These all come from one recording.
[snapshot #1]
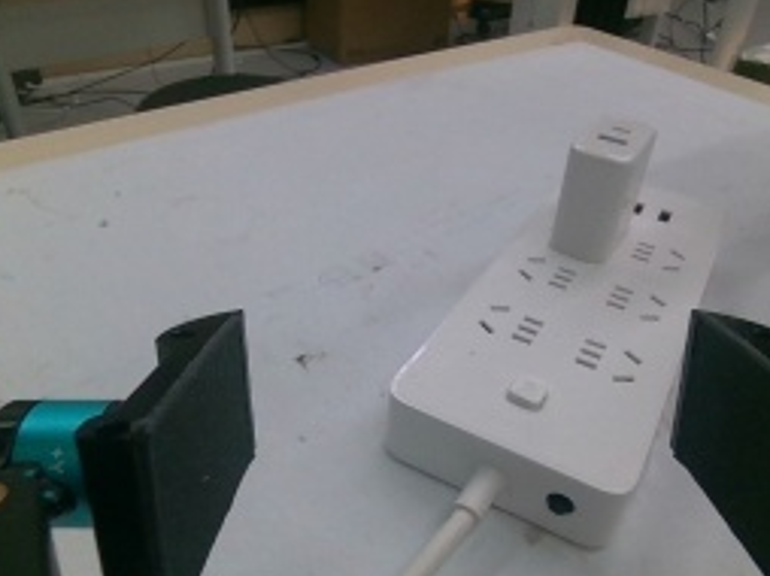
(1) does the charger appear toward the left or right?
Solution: Right
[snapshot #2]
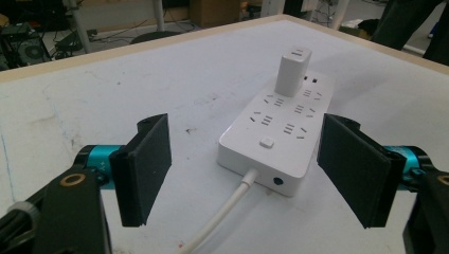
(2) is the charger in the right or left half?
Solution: Right
